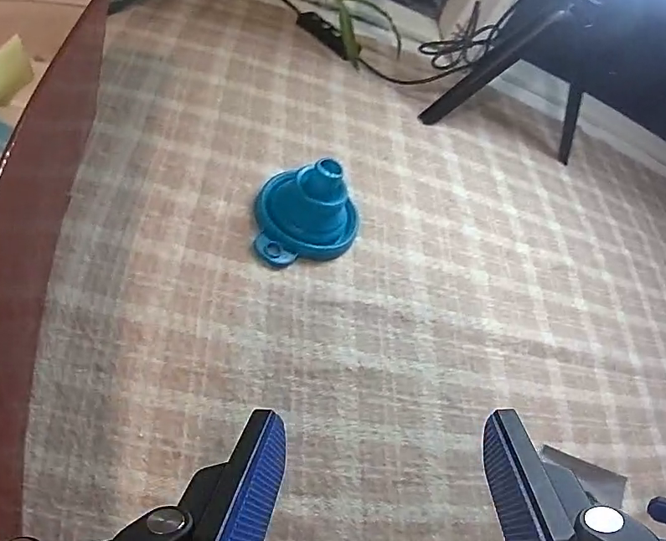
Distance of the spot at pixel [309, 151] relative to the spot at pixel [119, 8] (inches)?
Looks like 8.5 in.
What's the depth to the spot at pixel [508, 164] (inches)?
About 17.0 in.
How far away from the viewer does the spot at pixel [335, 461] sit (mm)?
It's about 222 mm away.
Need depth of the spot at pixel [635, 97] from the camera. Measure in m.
It's 0.574 m away.
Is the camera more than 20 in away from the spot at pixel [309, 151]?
No.
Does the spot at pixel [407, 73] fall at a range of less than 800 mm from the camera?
Yes.
